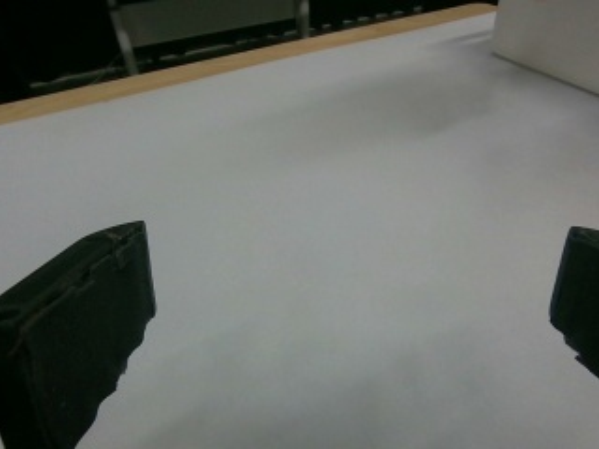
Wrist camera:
Which is nearest the camera out of the spot at pixel (208, 19) and the spot at pixel (60, 141)?
The spot at pixel (60, 141) is closest.

Which is nearest the camera out of the spot at pixel (485, 425) and the spot at pixel (25, 130)?
The spot at pixel (485, 425) is closest.

Which is nearest the camera out of the spot at pixel (21, 94) and the spot at pixel (249, 242)?
The spot at pixel (249, 242) is closest.

How far from the camera would you say the spot at pixel (566, 410) is?
157 millimeters, roughly.

